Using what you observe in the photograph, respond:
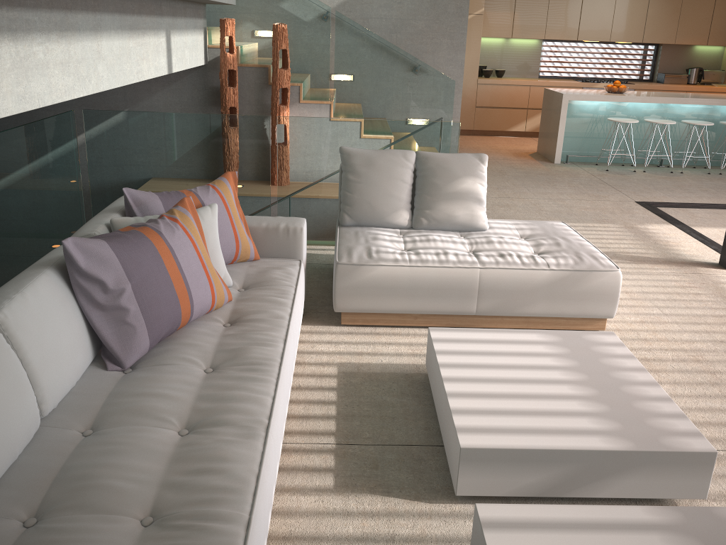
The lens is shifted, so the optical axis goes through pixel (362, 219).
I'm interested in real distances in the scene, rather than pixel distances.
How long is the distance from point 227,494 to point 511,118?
9122 mm

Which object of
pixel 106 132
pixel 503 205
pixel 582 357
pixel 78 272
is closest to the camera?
pixel 78 272

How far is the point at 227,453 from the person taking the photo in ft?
5.95

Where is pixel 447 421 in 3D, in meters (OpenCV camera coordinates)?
(0.32, 0.77, 2.40)

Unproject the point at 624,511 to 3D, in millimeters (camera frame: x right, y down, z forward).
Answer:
(786, 875, 1884)

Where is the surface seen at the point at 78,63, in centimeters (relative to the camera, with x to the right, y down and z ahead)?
(-149, -82, 329)

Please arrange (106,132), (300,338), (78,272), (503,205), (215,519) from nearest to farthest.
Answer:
(215,519) < (78,272) < (300,338) < (106,132) < (503,205)

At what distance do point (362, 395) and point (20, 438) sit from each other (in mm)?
1465

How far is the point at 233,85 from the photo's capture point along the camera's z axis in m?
6.31

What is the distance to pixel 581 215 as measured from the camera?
5.88 metres

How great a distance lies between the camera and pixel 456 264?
11.2 feet

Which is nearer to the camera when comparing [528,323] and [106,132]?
[528,323]

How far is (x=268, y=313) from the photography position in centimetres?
272

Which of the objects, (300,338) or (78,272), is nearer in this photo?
(78,272)

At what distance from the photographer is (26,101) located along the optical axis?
2769mm

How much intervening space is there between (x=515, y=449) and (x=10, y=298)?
1.73 meters

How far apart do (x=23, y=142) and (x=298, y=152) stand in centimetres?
177

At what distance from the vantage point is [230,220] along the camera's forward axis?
125 inches

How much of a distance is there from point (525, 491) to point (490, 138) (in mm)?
8233

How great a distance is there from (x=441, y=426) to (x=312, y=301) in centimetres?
147

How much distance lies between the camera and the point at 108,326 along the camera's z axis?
230 cm

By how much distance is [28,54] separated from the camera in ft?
9.09
